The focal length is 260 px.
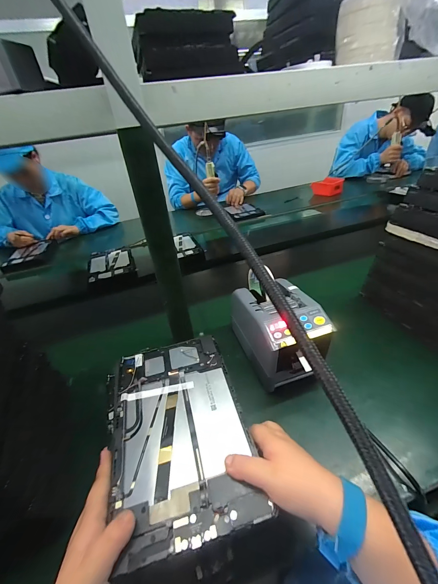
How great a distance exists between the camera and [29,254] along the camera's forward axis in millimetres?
1054

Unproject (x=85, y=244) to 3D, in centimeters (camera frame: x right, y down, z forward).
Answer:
(-63.0, -22.5, 123.3)

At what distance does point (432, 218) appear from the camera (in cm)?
43.0

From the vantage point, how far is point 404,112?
1.440 meters

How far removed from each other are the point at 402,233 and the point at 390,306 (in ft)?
0.520

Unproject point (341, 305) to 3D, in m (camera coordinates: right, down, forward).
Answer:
(0.308, 0.034, 0.654)

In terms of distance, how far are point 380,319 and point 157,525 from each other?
550 mm

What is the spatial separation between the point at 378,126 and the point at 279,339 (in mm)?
1801

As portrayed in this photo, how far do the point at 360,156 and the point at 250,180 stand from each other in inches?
26.70

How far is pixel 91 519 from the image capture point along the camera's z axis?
9.61 inches

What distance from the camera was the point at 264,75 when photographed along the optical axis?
394mm

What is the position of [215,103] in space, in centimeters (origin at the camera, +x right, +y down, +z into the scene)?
(-0.5, -28.4, 39.2)

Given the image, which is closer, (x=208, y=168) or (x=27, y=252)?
(x=27, y=252)

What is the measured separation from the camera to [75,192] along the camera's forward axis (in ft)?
4.323

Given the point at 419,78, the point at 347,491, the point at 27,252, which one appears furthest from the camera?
the point at 27,252

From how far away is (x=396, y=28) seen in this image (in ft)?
1.546

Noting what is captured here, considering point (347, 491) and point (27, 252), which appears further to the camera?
point (27, 252)

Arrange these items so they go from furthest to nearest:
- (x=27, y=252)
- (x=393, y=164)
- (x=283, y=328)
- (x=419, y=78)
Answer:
(x=393, y=164), (x=27, y=252), (x=419, y=78), (x=283, y=328)

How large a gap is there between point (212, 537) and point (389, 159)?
74.52 inches

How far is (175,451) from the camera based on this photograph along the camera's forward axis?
0.924 feet

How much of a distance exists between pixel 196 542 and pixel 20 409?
0.845 feet

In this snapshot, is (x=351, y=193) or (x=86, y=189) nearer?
(x=86, y=189)

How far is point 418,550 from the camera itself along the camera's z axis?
0.206ft
